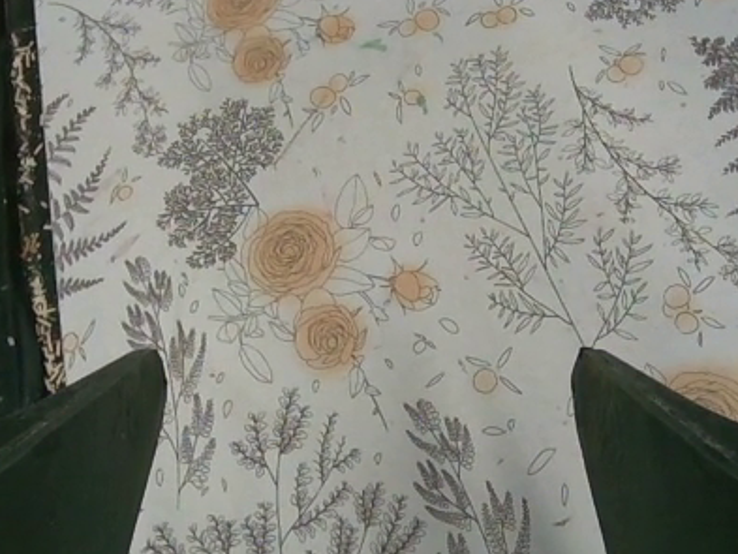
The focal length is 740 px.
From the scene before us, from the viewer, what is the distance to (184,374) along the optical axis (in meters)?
0.302

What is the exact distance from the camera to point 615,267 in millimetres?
280

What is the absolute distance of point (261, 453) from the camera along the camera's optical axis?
282mm

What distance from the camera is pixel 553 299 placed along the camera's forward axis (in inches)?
11.02

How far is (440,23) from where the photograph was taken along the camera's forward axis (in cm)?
34.0

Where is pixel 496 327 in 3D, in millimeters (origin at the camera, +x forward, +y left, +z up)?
(281, -48, -19)

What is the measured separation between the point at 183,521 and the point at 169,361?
0.064 m

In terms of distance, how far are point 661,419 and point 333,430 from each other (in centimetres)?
18.8

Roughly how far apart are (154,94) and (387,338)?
0.176 metres

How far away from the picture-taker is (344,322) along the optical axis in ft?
0.968

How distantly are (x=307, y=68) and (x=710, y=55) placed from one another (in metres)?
0.177

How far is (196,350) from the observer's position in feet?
1.000

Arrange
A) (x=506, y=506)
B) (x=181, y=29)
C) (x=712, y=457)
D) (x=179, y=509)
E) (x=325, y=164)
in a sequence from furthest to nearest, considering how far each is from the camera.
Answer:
(x=181, y=29) > (x=325, y=164) > (x=179, y=509) > (x=506, y=506) > (x=712, y=457)

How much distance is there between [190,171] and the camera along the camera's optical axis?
0.339 m

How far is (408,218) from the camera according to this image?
30.6 centimetres

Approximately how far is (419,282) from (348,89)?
10.2 centimetres

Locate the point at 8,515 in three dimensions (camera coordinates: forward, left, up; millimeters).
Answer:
(87, 43, -28)

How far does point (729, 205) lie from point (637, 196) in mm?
34

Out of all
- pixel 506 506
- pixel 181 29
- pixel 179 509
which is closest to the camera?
pixel 506 506

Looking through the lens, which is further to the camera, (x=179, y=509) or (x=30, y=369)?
(x=30, y=369)

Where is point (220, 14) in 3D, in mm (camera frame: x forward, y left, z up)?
(372, 75, 133)

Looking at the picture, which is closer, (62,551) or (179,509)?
(62,551)

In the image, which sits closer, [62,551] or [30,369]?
[62,551]
